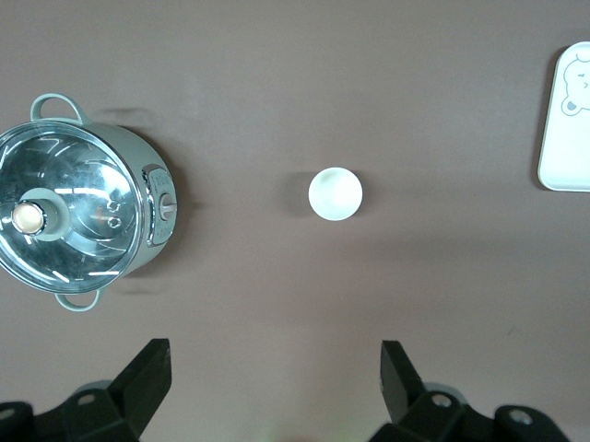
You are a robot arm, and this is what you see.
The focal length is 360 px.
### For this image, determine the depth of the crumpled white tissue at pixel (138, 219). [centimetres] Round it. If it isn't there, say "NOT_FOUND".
NOT_FOUND

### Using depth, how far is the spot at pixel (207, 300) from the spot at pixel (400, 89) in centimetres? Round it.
Approximately 49 cm

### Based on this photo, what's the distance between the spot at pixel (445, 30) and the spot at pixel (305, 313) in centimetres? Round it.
Approximately 51 cm

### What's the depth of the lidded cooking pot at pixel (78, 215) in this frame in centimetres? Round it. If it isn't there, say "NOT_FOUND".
Approximately 55 cm

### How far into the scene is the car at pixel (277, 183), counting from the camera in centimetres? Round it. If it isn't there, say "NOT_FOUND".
NOT_FOUND

